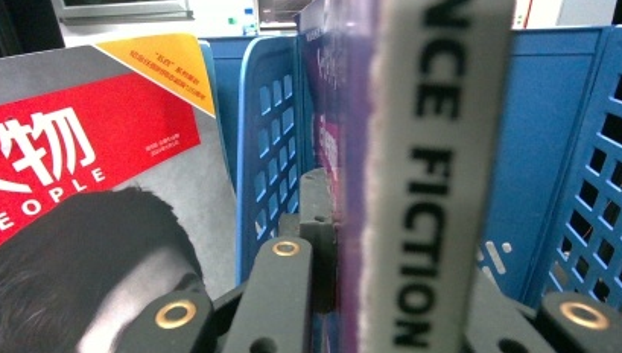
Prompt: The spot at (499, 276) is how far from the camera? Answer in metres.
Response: Close to 0.238 m.

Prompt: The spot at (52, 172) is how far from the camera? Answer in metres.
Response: Close to 0.140 m.

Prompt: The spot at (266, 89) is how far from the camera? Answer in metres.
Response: Close to 0.160 m.

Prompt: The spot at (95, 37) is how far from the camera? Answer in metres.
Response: Close to 1.384 m.

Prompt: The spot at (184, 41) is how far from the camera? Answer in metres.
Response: Close to 0.166 m.

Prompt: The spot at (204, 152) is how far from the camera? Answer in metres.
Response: Close to 0.205 m.

